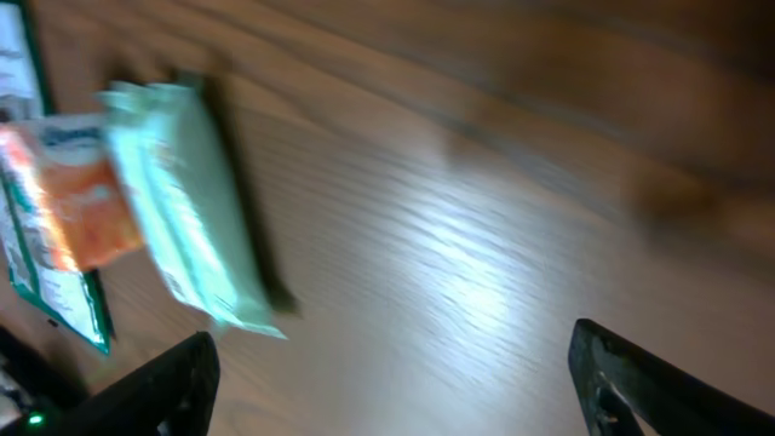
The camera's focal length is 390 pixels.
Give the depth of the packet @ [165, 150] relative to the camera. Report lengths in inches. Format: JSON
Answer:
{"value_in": 6.2}
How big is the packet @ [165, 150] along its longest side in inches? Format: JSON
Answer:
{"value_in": 4.5}
